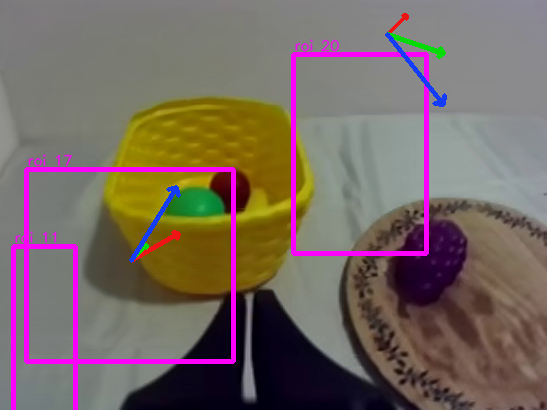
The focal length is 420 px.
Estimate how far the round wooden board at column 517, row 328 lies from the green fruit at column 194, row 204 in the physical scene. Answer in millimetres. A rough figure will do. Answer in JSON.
{"answer_mm": 343}
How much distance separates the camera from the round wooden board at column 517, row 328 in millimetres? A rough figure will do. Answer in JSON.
{"answer_mm": 344}
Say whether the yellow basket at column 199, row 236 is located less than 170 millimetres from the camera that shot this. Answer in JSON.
{"answer": false}
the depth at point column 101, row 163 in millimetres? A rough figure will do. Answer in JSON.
{"answer_mm": 596}
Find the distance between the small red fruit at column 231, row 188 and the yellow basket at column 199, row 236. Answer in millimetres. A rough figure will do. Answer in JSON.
{"answer_mm": 145}
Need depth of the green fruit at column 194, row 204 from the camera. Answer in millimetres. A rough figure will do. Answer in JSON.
{"answer_mm": 417}
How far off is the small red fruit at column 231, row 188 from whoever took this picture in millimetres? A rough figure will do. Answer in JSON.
{"answer_mm": 465}
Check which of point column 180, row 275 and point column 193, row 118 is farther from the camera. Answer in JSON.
{"answer": "point column 193, row 118"}
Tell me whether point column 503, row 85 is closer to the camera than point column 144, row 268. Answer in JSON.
{"answer": false}
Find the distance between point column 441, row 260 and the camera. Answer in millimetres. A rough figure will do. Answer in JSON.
{"answer_mm": 370}
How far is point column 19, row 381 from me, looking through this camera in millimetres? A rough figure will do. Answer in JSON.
{"answer_mm": 310}
